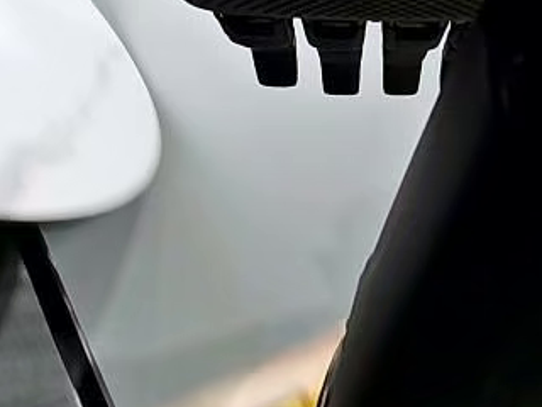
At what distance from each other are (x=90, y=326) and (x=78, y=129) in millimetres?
375

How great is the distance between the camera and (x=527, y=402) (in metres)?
0.064

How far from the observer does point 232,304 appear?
33.96 inches

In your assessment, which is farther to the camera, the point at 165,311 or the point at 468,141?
the point at 165,311

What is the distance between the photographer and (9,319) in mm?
982

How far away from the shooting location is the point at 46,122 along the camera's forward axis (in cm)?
71.1

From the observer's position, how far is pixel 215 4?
8.7cm

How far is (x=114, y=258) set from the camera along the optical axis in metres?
0.974

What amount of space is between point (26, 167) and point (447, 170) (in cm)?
63.7

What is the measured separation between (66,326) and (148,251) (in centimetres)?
19.0

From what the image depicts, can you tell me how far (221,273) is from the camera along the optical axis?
0.876 metres

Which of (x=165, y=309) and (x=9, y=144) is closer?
(x=9, y=144)

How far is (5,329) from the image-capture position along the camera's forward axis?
0.972 metres

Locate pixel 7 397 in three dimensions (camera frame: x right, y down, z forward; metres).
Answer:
(-0.382, 0.286, 0.931)

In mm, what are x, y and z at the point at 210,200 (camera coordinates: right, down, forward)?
(-93, -7, 895)

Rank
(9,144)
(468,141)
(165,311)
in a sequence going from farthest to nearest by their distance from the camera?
(165,311)
(9,144)
(468,141)

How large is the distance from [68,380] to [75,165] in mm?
452

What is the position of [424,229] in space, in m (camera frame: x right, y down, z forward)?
(0.018, 0.003, 0.061)

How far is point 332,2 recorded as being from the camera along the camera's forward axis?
0.077m

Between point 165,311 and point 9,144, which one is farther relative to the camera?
point 165,311

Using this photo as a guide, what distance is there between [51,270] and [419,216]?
1022 mm

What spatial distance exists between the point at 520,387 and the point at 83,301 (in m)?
0.999

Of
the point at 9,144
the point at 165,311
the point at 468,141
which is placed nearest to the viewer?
the point at 468,141
